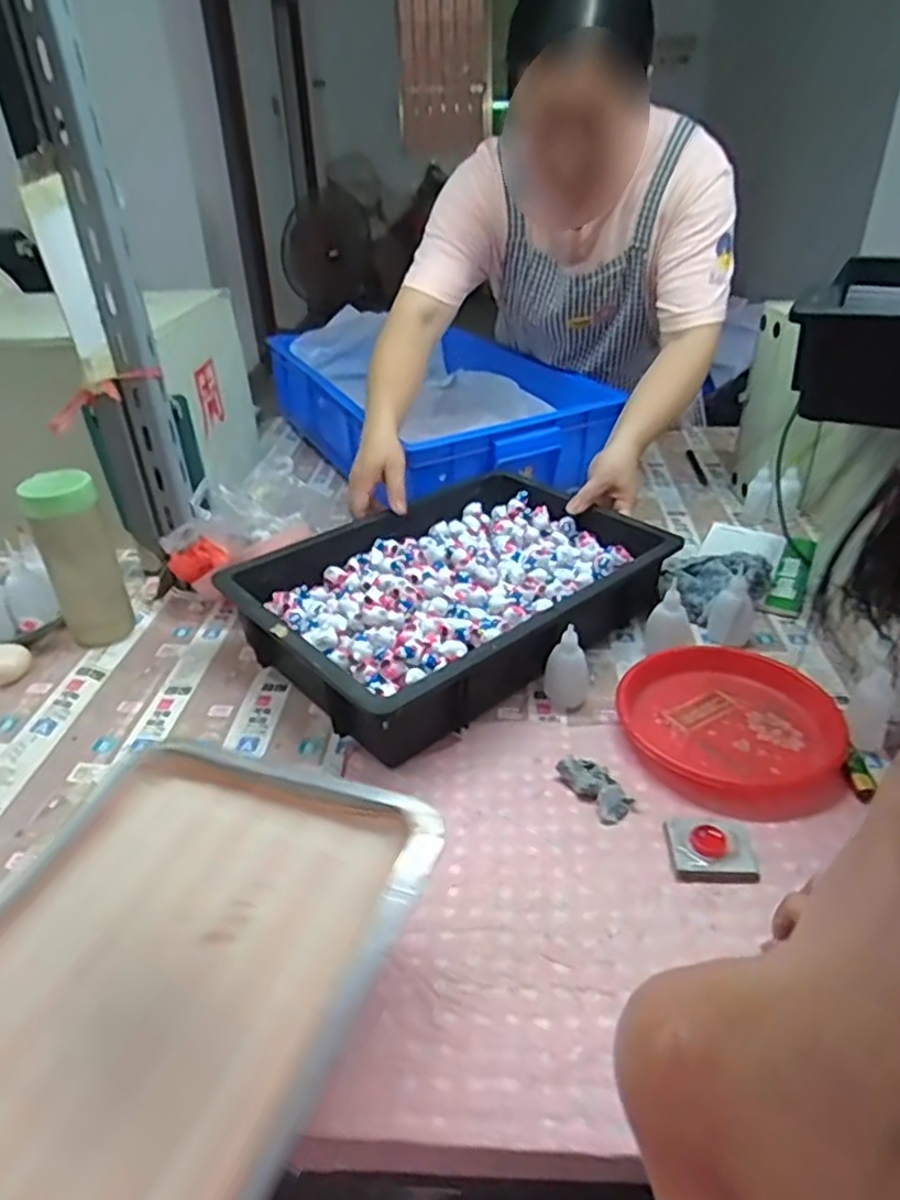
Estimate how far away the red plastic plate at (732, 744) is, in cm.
69.4
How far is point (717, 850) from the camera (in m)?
0.569
